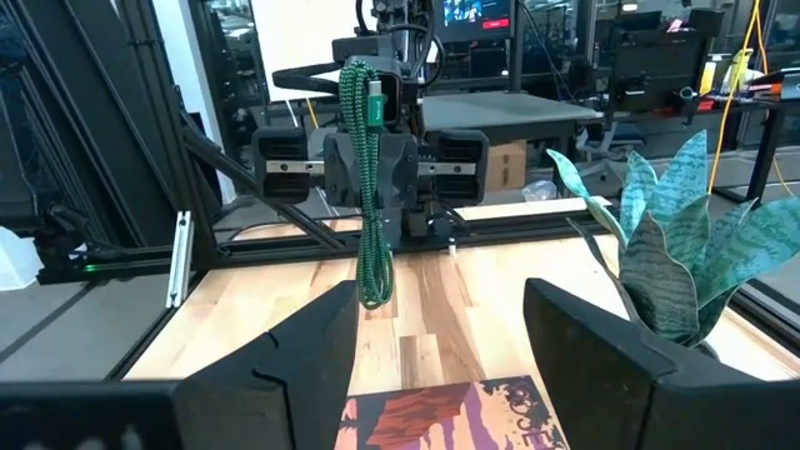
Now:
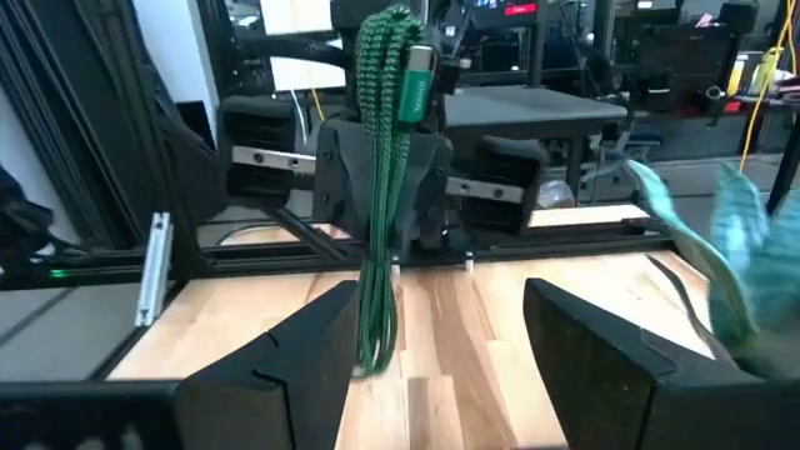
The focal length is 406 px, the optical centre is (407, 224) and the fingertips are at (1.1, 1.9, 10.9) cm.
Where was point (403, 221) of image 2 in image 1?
[385, 195]
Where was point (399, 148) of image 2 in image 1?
[371, 143]
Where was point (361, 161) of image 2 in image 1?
[353, 158]
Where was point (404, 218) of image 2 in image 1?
[385, 193]
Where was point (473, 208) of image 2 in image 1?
[441, 184]
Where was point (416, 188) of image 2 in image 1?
[392, 172]
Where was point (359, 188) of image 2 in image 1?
[354, 177]
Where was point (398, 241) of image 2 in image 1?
[385, 216]
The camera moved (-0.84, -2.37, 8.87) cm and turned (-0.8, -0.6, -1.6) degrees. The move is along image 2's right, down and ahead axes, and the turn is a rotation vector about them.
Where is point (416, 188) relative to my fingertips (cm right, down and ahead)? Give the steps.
Same point in image 1: (392, 172)
Lens distortion: small
Without the rotation = (392, 172) rotated by (0.8, 0.6, 1.6) degrees = (398, 166)
Shift in y = 166 − 188 = -22 px
Pixels from centre = 166 − 224 = -58 px
Depth = (focal length × move down − pixels from centre × move ahead) ÷ shift = (406 × (-2.37) − (-58) × 8.87) ÷ (-22) = (-962.22 − (-514.46)) ÷ (-22) = -447.76 ÷ (-22) = 20.4 cm
Right of the camera = (x − centre x) × depth ÷ focal length = (416 − 407) × 20.4 ÷ 406 = 0.5 cm
Down from the camera = (y − centre y) × depth ÷ focal length = (188 − 224) × 20.4 ÷ 406 = -1.8 cm
From the fingertips = (right, down, depth) − fingertips = (0.5, -1.8, 20.4) − (1.1, 1.9, 10.9) = (-0.6, -3.7, 9.5) cm
Is that point where the fingertips would close? no
